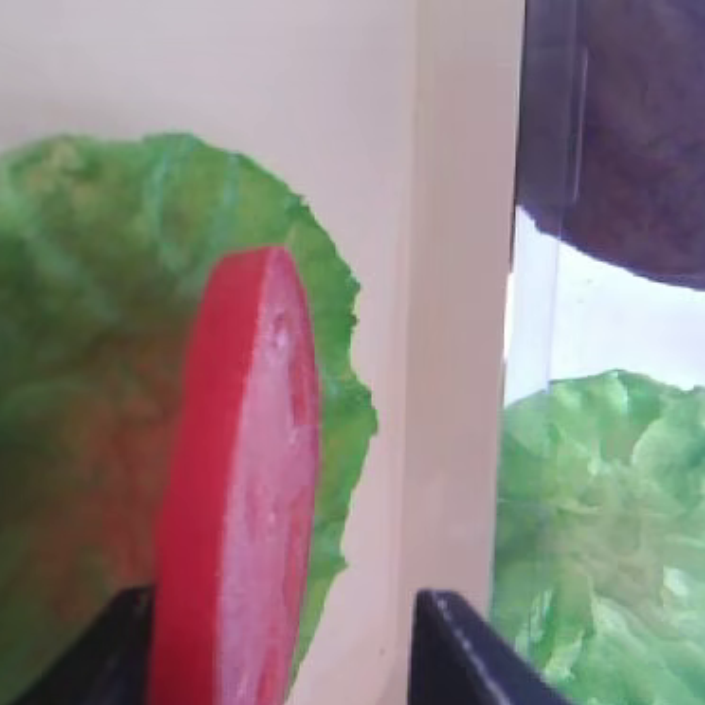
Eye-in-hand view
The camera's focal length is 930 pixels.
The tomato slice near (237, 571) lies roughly 2 cm from the fingertips.
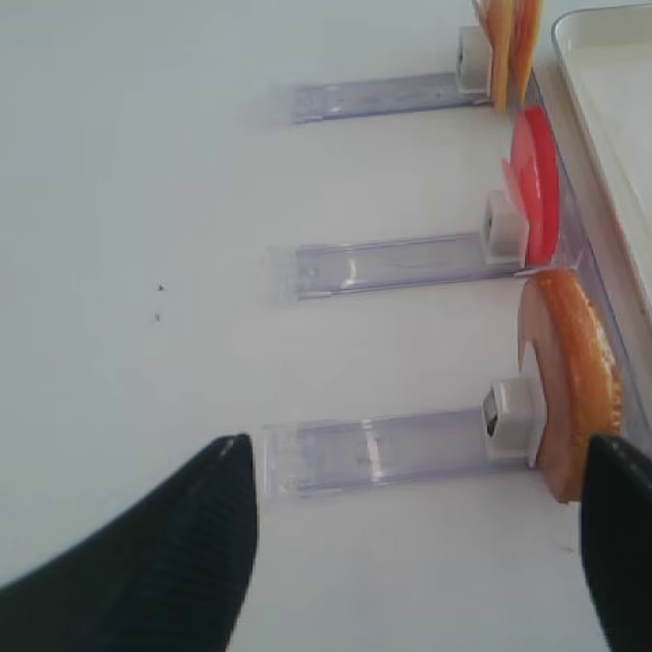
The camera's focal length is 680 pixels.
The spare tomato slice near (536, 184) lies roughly 24 cm from the fingertips.
